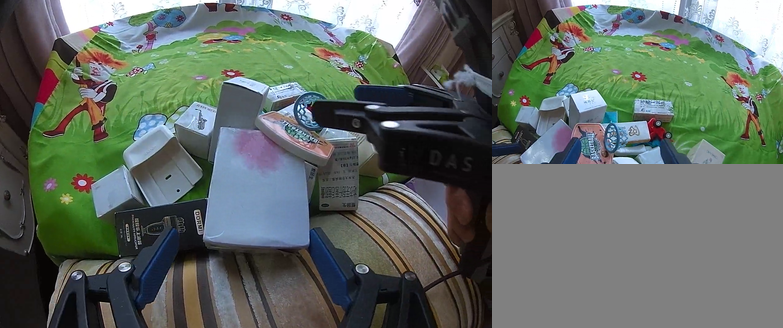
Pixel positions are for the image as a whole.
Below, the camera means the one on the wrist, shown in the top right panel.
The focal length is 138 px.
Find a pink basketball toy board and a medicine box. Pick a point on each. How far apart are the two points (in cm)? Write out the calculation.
Pink basketball toy board: pixel (594, 149), depth ~ 15.1 cm
Medicine box: pixel (653, 110), depth ~ 23.9 cm
Difference across the image ~ 9.8 cm
Depth difference = 23.9 - 15.1 = 8.8 cm
Straight-line distance = sqrt(difference across the image**2 + depth difference**2) = sqrt(9.8**2 + 8.8**2) = 13.2 cm
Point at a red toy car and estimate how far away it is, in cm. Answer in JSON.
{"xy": [657, 129], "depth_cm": 20.9}
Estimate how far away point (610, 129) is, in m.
0.157
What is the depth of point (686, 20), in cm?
45.9
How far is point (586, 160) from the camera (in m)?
0.139
